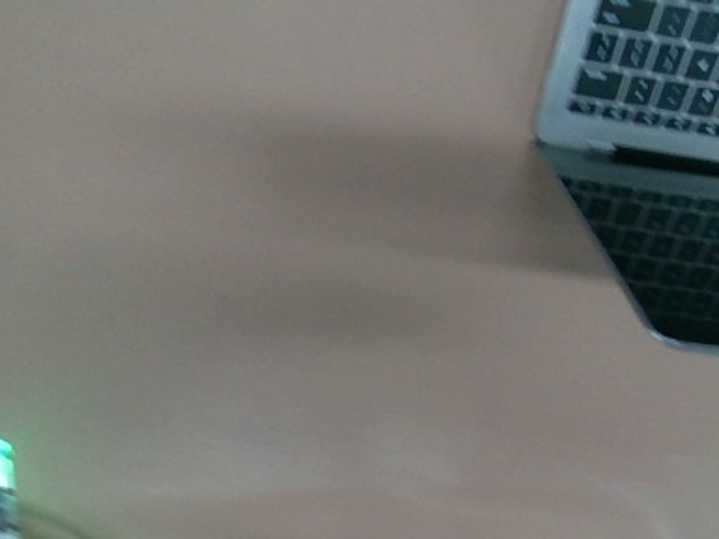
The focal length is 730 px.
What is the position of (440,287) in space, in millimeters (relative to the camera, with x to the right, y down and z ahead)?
(52, 12, 464)

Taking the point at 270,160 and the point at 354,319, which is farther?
the point at 354,319

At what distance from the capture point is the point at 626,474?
0.541 metres

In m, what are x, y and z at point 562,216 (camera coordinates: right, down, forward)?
(0.124, -0.032, 0.446)

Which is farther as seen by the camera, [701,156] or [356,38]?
[701,156]

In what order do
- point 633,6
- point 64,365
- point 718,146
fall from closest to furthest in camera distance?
point 633,6, point 718,146, point 64,365

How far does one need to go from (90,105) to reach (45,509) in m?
0.320

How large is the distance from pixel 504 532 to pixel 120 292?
34.7 centimetres

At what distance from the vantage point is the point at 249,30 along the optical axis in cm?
39.3

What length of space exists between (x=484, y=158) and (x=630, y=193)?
0.283ft

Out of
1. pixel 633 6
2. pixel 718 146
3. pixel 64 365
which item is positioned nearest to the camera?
pixel 633 6

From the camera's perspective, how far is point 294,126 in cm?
41.6

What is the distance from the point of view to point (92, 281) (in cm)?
45.6

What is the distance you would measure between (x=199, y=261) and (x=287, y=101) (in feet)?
0.370

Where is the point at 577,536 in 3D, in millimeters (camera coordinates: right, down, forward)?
(177, 216, 568)

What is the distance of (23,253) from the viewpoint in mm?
446

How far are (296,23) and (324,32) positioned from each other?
0.015m

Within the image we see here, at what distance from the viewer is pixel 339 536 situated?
0.561 metres

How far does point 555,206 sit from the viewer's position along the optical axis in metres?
0.442

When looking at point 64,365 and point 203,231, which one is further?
point 64,365

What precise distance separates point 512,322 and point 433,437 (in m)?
0.106

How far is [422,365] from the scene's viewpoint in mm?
490

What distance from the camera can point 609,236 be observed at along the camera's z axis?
32.0cm
